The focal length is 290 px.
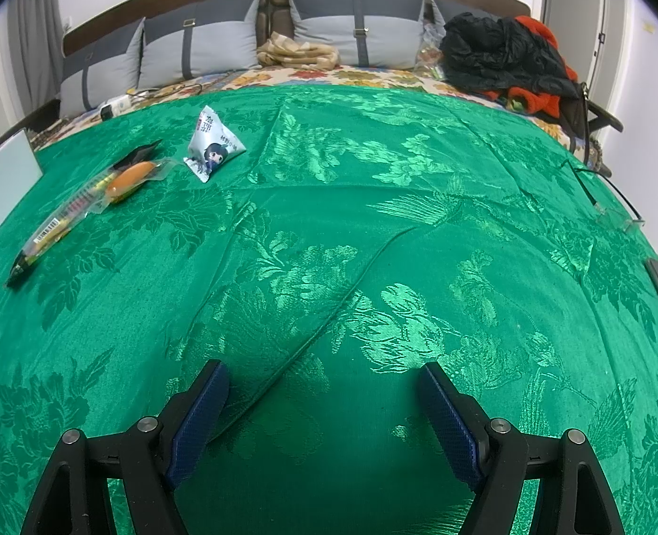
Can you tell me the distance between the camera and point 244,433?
0.325 feet

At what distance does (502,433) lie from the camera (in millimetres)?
62

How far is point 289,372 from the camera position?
0.118 metres

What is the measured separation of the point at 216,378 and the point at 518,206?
250mm

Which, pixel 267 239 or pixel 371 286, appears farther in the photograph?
pixel 267 239

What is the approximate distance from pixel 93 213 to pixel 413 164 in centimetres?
29.2

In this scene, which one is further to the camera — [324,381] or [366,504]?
[324,381]

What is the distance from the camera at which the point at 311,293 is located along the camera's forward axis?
14.5 cm

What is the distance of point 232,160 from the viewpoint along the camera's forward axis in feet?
0.789

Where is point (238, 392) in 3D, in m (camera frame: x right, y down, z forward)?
(-0.038, 0.052, 0.110)

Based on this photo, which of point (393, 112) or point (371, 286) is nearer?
point (371, 286)

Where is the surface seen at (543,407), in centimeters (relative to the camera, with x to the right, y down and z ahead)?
(10.6, 6.6, 10.2)

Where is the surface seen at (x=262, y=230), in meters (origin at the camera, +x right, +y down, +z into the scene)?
(-0.041, -0.023, 0.176)

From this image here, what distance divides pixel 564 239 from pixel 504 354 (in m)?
0.142

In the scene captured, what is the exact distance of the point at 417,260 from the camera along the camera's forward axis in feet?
0.530

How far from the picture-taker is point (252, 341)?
12.7 cm

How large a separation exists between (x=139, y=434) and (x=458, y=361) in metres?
0.129

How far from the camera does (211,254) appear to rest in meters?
0.163

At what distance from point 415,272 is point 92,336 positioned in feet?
0.612

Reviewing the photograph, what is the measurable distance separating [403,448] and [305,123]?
0.310 metres

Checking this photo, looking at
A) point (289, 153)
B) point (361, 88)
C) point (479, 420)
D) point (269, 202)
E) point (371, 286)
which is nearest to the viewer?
point (479, 420)

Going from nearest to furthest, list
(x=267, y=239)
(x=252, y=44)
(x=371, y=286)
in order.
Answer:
(x=371, y=286), (x=267, y=239), (x=252, y=44)

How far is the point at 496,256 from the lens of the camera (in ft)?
0.546
